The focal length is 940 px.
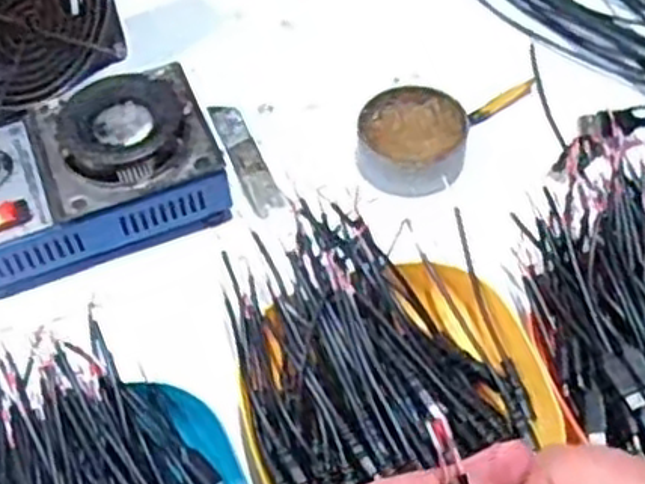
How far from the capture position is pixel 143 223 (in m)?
0.515

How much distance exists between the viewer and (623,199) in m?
0.473

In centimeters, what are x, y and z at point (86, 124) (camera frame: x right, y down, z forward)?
(-12.9, -6.4, 50.9)

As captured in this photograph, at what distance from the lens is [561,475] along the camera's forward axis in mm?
265

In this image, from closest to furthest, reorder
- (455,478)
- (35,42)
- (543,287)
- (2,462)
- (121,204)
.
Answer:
(455,478) < (2,462) < (543,287) < (121,204) < (35,42)

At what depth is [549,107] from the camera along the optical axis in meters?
0.574

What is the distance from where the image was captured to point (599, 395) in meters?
0.420

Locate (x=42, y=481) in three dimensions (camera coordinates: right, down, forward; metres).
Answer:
(-0.121, 0.104, 0.405)

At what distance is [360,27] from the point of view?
0.627 metres

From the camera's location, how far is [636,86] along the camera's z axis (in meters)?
0.573

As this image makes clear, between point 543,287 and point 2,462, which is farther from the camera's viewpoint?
point 543,287

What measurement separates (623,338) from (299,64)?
28.3 centimetres

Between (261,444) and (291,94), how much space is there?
9.85 inches

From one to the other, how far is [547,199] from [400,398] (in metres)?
0.133

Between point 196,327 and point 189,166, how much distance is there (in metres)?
0.098

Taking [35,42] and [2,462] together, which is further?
[35,42]

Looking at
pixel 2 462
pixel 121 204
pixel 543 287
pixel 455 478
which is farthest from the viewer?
pixel 121 204

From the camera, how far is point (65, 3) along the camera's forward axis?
571 mm

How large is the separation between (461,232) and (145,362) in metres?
0.169

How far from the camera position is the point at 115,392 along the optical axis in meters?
0.436

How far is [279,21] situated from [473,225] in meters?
0.235

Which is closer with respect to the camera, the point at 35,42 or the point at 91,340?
the point at 91,340

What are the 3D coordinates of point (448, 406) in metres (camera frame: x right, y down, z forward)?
(0.058, 0.075, 0.433)
